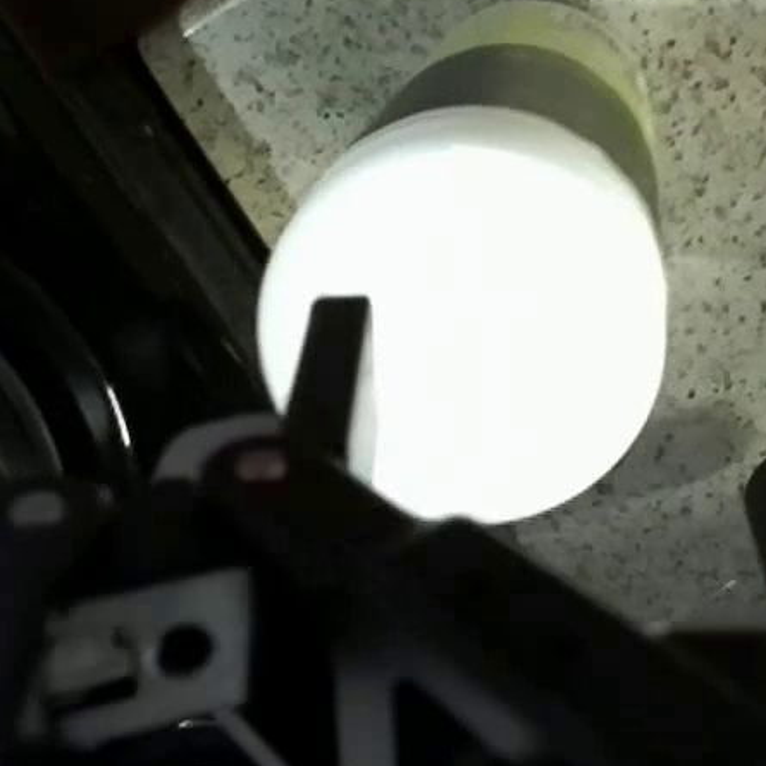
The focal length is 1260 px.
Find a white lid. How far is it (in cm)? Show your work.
Position in the image: (482, 307)
Endpoints: (329, 173), (625, 449)
Size in pixels = √((625 - 329)² + (449 - 173)²) = 405 px
Actual size ≈ 8.3 cm
Depth = focal length · actual size / size in pixels = 1260 · 8.3 / 405 = 25.8 cm
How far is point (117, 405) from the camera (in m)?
0.445
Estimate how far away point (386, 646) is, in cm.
9.0
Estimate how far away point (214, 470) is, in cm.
11.4
